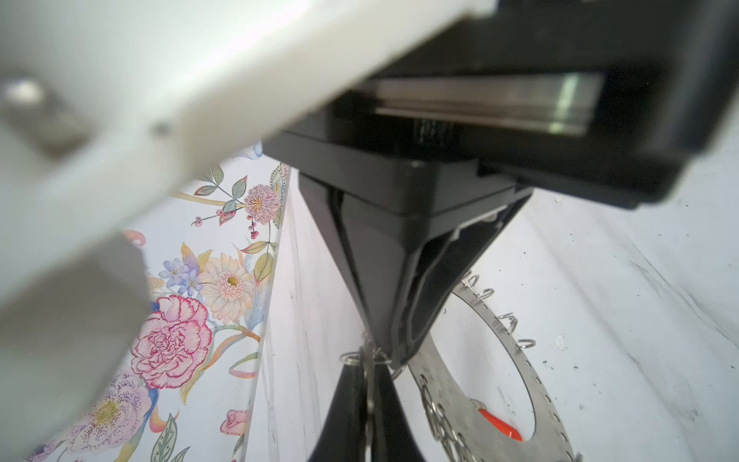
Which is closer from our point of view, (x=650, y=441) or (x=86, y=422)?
(x=650, y=441)

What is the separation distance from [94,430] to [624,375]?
0.703m

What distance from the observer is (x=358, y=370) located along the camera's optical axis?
8.5 cm

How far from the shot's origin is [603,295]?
24.3 centimetres

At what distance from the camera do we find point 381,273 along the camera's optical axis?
68 millimetres

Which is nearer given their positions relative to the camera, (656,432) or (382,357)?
(382,357)

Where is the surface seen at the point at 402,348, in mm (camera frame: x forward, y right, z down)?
(97, 14, 43)

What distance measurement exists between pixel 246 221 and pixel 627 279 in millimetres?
643

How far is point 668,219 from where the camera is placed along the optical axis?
227 millimetres

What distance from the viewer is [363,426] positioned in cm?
6.9

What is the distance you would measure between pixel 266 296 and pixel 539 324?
55.9 cm

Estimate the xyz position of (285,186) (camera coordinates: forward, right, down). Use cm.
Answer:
(67.4, -20.7, -9.2)

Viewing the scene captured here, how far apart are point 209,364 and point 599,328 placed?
64.0cm

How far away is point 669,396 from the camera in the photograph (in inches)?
8.17

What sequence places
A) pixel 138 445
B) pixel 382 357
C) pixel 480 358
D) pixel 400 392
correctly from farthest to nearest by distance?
pixel 138 445 > pixel 400 392 > pixel 480 358 > pixel 382 357

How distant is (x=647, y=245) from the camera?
0.233 meters

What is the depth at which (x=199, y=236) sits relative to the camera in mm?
538
